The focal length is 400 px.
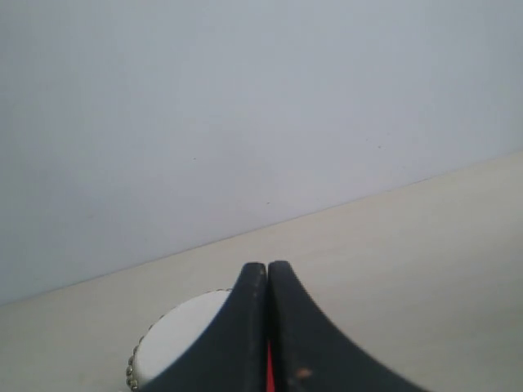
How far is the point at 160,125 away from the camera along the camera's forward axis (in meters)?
0.626

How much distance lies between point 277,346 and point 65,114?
2.048 feet

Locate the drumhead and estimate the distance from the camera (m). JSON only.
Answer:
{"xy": [176, 335], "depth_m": 0.330}

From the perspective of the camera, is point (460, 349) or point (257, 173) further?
point (257, 173)

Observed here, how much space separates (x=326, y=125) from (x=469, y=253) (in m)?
0.273

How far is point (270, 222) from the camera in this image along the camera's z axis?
699 mm

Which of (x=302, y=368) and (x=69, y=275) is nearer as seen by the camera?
(x=302, y=368)

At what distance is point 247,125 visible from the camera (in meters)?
0.629

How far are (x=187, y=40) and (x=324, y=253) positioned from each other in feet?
1.185

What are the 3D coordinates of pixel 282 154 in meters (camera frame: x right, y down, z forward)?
(0.036, -0.043, 0.649)

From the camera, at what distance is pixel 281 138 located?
63.9 centimetres

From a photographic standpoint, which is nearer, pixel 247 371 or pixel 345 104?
pixel 247 371

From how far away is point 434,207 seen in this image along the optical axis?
59.1 cm

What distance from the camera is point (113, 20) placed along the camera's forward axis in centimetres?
56.6

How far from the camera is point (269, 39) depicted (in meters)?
0.579

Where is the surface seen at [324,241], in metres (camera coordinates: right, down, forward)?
(0.097, 0.090, 0.603)

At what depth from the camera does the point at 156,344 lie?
0.327m

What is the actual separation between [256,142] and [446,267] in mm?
324
